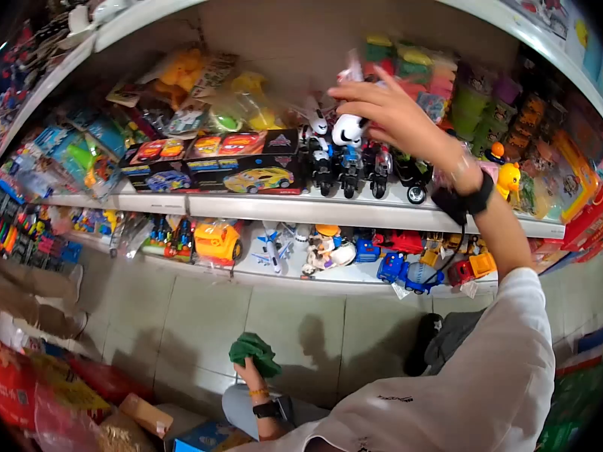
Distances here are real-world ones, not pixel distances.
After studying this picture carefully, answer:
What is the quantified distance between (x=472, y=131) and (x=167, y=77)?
2.597 feet

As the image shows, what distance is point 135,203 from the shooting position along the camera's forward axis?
518mm

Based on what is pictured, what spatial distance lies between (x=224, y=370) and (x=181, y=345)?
223mm

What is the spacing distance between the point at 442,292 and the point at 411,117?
96.4 centimetres

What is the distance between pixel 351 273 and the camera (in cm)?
77.5

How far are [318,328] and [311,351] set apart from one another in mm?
98

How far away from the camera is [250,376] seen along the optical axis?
451 millimetres

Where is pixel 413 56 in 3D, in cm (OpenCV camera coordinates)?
(21.2, -31.1, 30.6)

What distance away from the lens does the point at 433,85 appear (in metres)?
0.341

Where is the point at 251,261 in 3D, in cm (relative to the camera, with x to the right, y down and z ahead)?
(-17.9, 12.9, 81.9)

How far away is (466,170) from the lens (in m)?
0.226

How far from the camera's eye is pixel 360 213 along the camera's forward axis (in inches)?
18.22

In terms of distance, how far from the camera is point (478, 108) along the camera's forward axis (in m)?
0.417

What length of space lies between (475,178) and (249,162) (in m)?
0.364

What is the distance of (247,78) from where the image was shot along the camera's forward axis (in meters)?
0.440

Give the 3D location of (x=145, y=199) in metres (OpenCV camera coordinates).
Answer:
(-0.415, -0.067, 0.511)

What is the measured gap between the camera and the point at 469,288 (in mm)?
695
